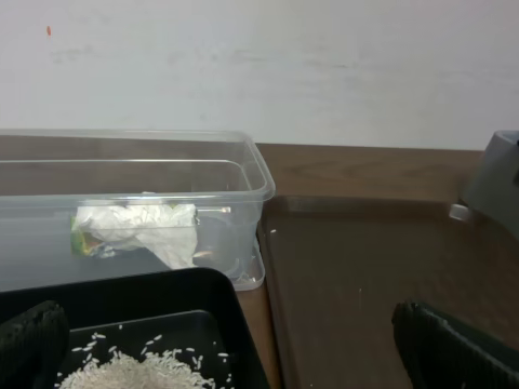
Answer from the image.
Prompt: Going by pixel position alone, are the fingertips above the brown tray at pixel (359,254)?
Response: No.

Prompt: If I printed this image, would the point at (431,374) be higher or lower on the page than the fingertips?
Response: Lower.

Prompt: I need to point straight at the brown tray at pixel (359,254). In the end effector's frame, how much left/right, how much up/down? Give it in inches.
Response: 5.6 inches right, 5.9 inches down.

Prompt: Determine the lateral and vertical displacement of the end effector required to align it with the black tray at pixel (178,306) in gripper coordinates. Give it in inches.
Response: 1.6 inches left, 5.5 inches down.

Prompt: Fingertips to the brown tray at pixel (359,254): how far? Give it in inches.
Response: Around 12.5 inches.

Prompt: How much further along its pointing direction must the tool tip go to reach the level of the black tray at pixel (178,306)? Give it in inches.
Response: Around 5.9 inches.

